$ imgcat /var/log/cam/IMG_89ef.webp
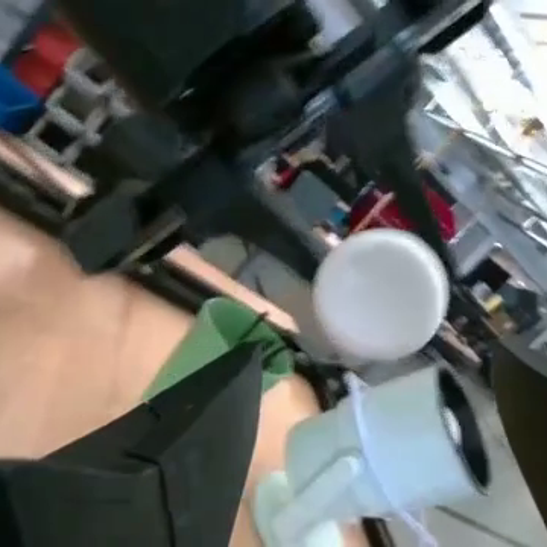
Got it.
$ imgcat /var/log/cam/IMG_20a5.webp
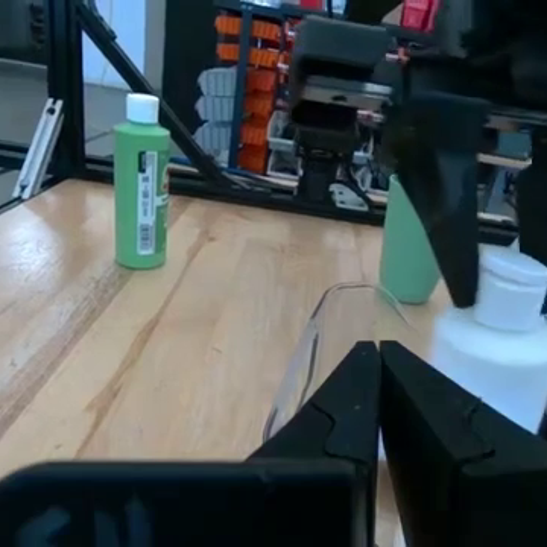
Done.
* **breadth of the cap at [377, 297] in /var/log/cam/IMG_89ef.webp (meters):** 0.03
